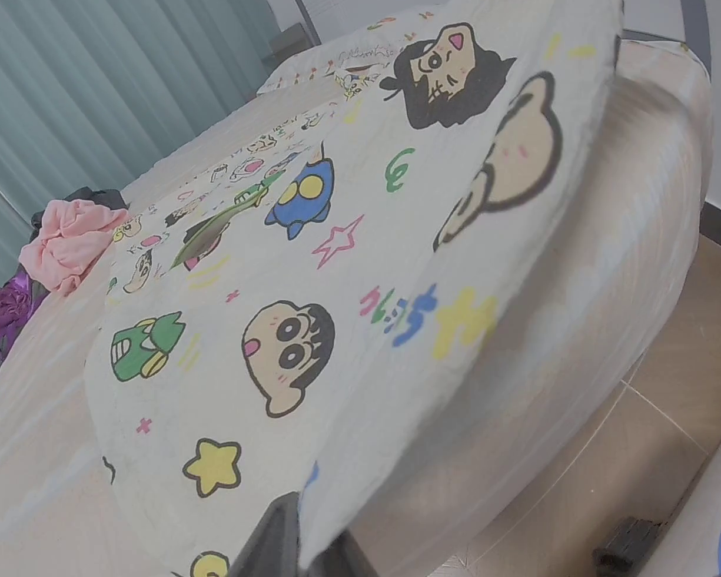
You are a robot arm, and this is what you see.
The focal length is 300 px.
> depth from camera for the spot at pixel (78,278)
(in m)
0.303 metres
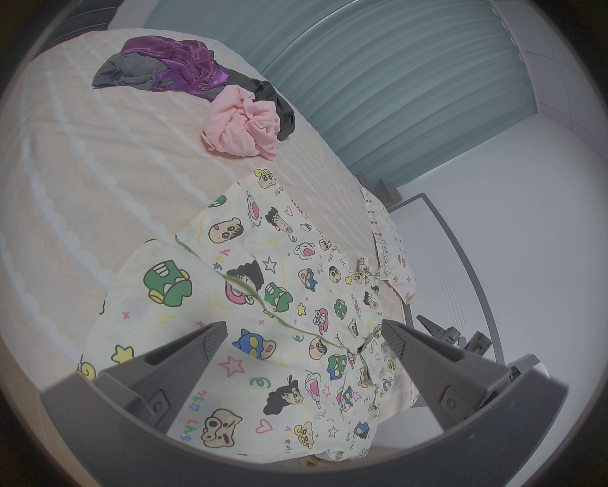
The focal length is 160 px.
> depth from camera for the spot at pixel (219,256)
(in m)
0.191 metres
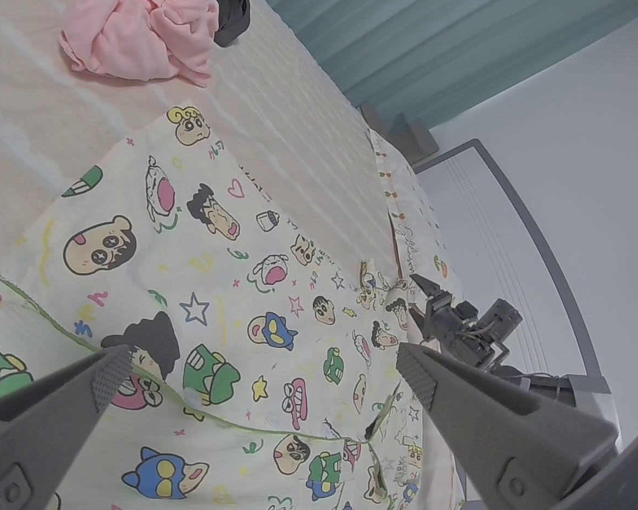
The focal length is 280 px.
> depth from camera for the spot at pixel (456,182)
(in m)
1.259 metres
